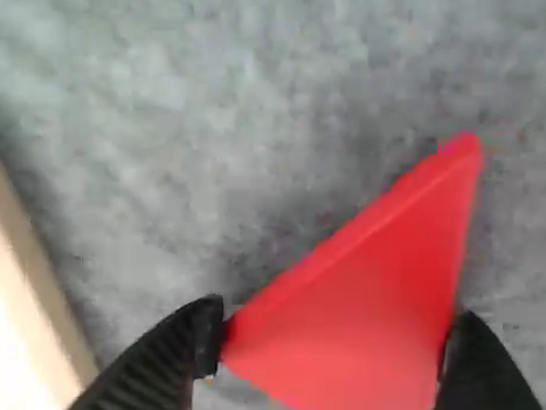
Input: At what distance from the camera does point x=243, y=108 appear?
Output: 3.8 in from the camera.
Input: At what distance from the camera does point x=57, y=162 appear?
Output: 4.2 in from the camera.
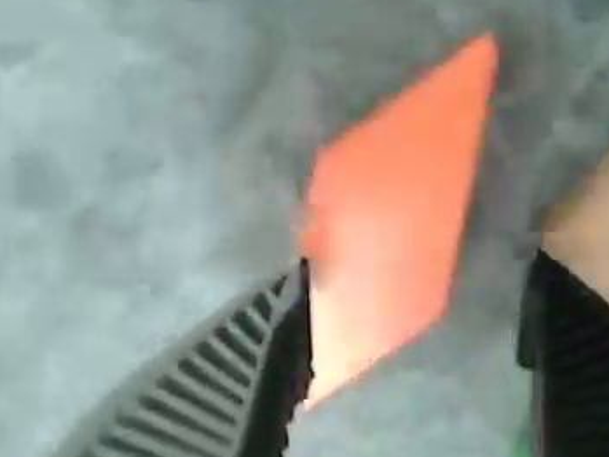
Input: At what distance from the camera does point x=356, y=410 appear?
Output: 6.2 in from the camera.
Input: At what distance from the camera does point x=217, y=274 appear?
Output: 5.8 in from the camera.
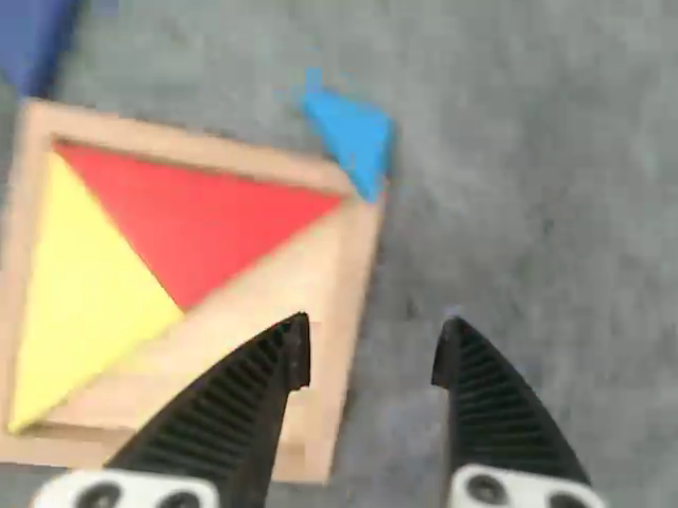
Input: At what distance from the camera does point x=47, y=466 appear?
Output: 7.0 in from the camera.
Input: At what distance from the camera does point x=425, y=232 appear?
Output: 7.6 in from the camera.
